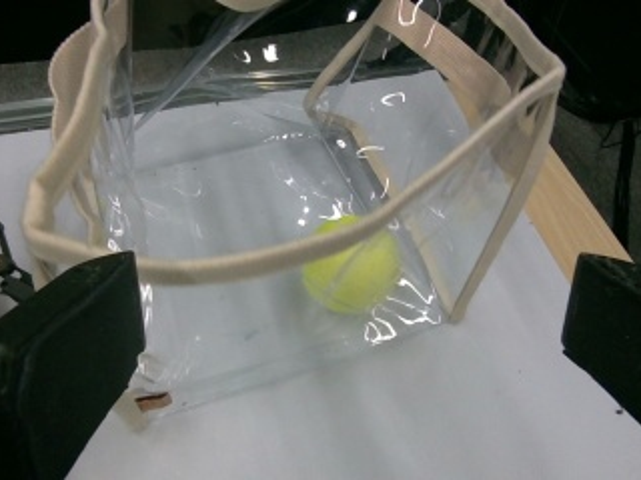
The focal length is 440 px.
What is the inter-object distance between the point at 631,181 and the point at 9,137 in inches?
61.70

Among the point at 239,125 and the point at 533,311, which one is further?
the point at 239,125

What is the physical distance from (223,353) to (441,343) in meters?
0.165

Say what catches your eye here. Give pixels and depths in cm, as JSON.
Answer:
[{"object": "tennis ball", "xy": [351, 265], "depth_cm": 31.8}]

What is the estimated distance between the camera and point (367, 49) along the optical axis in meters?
0.335

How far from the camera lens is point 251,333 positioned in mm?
321

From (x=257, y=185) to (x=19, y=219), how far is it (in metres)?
0.190

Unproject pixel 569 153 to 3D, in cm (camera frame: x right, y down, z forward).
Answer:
(78.1, -27.3, 136.6)

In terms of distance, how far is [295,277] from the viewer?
0.347 meters

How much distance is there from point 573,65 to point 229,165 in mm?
1497

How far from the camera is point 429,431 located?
30.5 centimetres

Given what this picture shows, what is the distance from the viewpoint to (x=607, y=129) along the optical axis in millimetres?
1439

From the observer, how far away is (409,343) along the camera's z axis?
0.333m

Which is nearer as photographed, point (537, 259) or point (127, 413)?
point (127, 413)

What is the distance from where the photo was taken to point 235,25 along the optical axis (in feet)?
0.787

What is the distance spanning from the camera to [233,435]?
287 mm

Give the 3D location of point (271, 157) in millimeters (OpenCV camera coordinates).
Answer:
(-45, -76, 400)

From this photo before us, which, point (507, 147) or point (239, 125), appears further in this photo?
point (239, 125)
